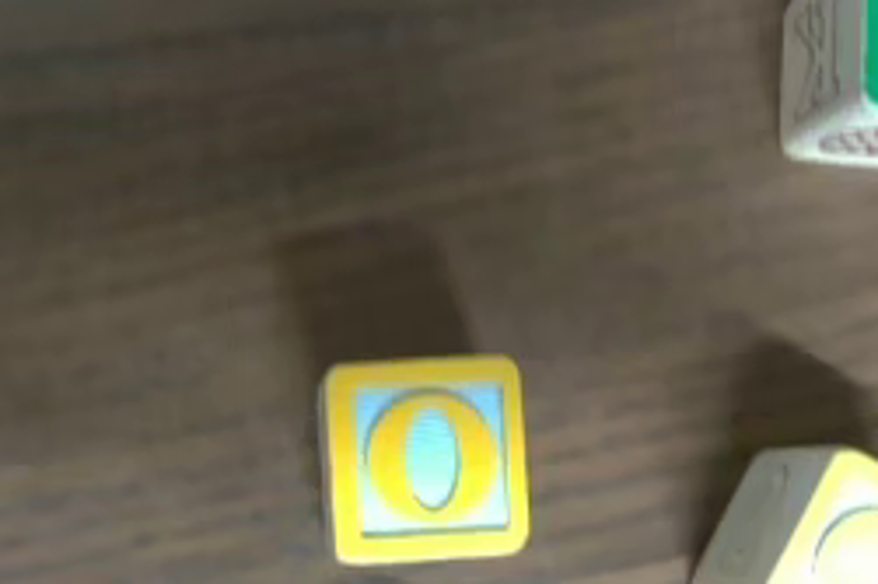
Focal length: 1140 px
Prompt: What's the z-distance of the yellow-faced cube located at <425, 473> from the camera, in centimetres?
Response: Around 17.0 cm.

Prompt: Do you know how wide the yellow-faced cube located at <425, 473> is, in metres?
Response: roughly 0.030 m

